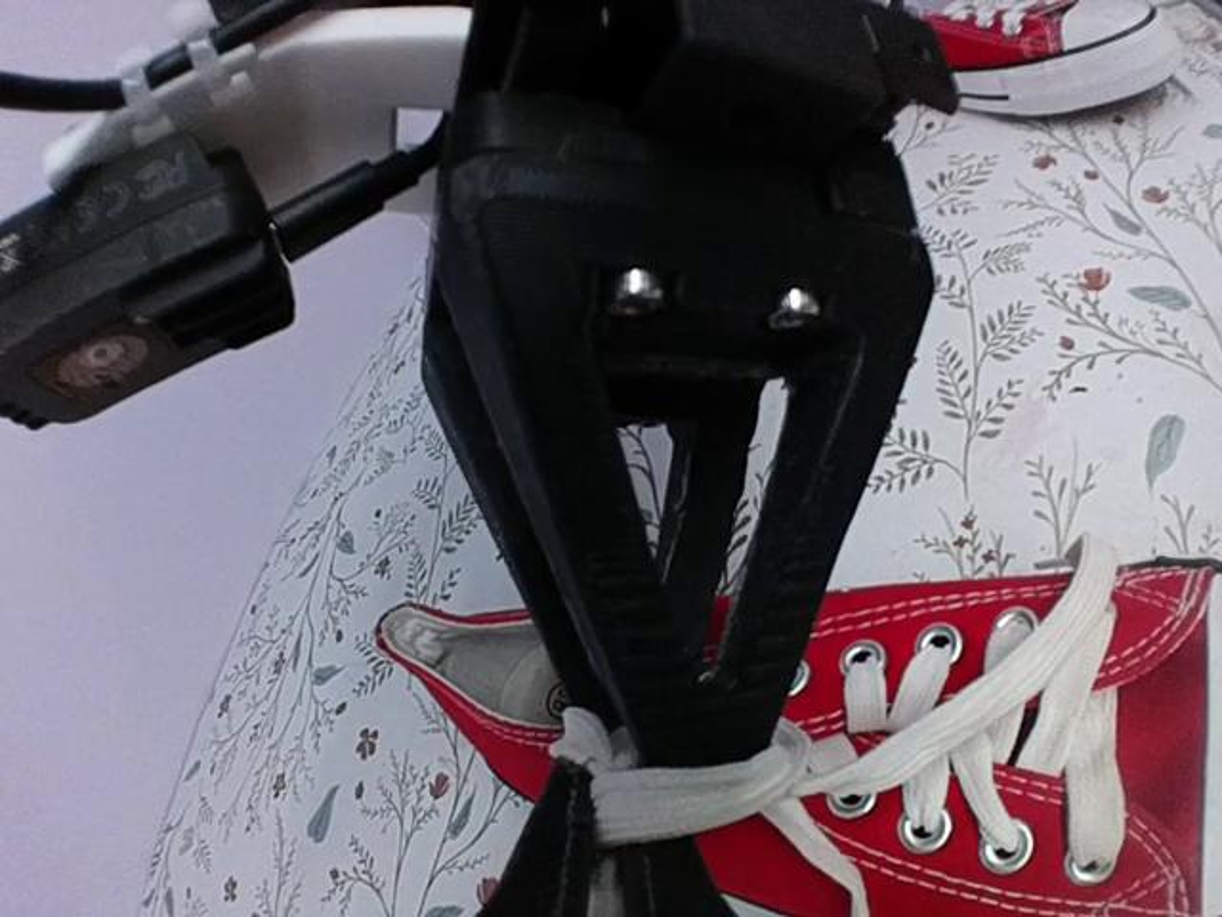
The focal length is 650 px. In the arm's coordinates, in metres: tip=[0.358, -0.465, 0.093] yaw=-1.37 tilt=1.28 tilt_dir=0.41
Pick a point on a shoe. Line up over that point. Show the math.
Shoe: at (1110, 782)
Where the gripper would land: (797, 839)
Offset right in the picture ~ 0.074 m
Offset up in the picture ~ -0.015 m, ignoring height (the point only appears above the landing spot because of the viewpoint)
Picture right, in the arm's axes = (cos(yaw), sin(yaw)) = (cos(-1.37), sin(-1.37)) = (0.199, -0.980)
Picture up, in the arm's axes = (-sin(yaw), cos(yaw)) = (0.980, 0.199)
Move = offset right * picture right + offset up * picture up = 0.074 * (0.199, -0.980) + (-0.015) * (0.980, 0.199) = (0.000, -0.076) m
Target = tip + move = (0.358, -0.465) + (0.000, -0.076) = (0.358, -0.541) m
Length of the move = sqrt(0.000**2 + (-0.076)**2) = 0.076 m
Lined up to begin with (within 0.02 m)? 0.076 >= 0.02, so no
